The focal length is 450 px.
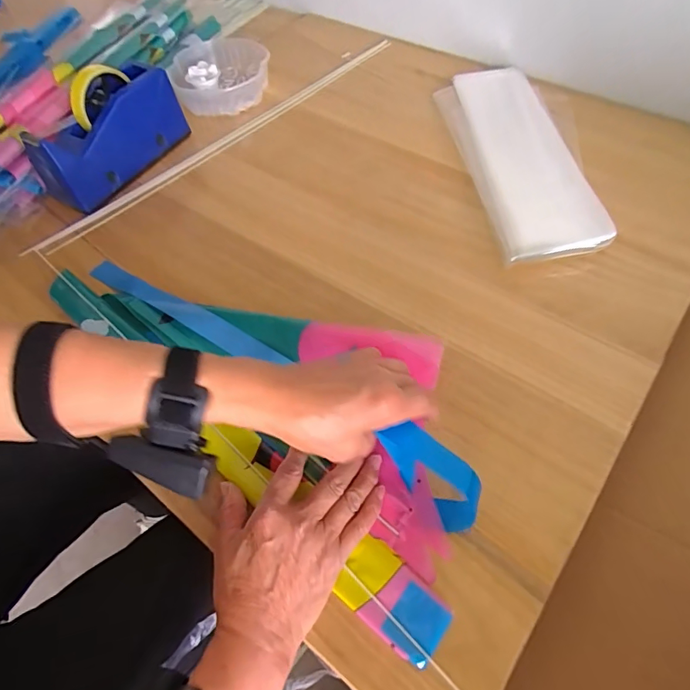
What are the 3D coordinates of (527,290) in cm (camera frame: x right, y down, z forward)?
(19.2, -5.7, 47.2)

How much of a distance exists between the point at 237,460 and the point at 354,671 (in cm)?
17.8

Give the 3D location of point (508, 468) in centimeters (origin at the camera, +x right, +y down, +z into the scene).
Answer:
(14.0, 10.5, 38.1)

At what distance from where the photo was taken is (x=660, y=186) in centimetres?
54.8

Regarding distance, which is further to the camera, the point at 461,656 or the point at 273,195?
the point at 273,195

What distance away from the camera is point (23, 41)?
923 mm

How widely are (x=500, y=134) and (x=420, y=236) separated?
0.211 metres

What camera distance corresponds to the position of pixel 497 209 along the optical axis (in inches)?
21.21

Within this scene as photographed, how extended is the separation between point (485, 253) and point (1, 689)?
23.09 inches

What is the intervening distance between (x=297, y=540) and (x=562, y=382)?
27.9cm

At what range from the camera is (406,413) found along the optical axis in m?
0.313

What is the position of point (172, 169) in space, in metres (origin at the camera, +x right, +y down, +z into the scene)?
(-0.242, -0.245, 0.626)

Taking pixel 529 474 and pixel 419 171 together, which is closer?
pixel 529 474

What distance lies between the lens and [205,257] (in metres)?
0.542

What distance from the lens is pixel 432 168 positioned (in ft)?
2.006

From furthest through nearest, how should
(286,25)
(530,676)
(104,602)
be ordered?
1. (286,25)
2. (104,602)
3. (530,676)

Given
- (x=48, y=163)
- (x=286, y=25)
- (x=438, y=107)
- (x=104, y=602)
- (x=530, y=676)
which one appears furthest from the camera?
(x=286, y=25)

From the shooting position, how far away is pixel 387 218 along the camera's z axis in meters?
0.554

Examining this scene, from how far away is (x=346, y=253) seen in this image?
0.525 meters

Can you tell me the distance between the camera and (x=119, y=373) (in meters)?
0.276

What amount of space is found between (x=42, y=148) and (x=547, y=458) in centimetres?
64.6

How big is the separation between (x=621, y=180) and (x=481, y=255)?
22.0 centimetres

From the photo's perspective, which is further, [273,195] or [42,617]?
[273,195]
